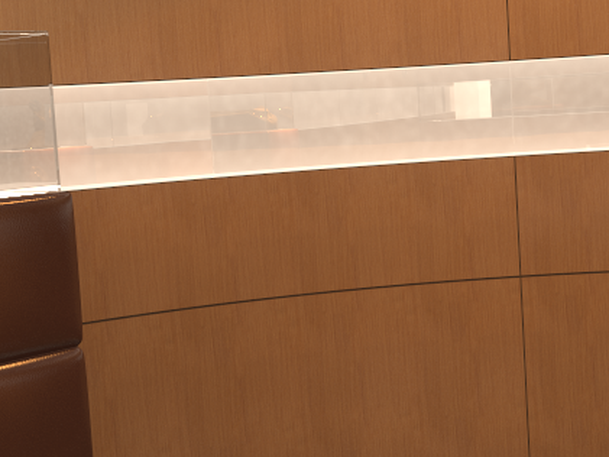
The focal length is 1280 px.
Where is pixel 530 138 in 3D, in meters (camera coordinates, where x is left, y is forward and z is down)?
(-0.96, 5.42, -0.38)

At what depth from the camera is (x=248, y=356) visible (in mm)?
5297

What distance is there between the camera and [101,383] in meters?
5.03

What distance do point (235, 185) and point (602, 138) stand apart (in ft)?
5.13

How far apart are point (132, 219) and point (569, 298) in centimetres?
189

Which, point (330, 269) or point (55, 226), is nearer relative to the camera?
point (55, 226)

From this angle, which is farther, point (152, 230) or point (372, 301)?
point (372, 301)

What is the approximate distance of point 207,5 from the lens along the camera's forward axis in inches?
202

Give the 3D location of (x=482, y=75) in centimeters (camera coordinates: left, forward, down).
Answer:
(-75, 539, -64)

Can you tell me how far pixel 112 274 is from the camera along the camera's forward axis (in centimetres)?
502

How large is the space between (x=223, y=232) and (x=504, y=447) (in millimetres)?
1548

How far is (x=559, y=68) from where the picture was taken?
5384 millimetres

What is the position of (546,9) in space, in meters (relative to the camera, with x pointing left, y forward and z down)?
(-1.01, 5.36, -0.92)

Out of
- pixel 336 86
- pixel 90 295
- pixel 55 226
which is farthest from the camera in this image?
pixel 336 86

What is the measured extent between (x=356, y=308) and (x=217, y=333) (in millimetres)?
606

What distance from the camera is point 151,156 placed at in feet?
16.7

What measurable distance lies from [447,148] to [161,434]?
5.51ft

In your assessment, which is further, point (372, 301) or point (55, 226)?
point (372, 301)

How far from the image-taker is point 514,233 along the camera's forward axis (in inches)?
215

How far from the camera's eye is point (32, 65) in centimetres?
392

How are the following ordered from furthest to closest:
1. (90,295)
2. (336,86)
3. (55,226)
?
1. (336,86)
2. (90,295)
3. (55,226)

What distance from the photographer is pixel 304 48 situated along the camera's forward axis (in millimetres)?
5272

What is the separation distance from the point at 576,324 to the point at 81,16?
243cm
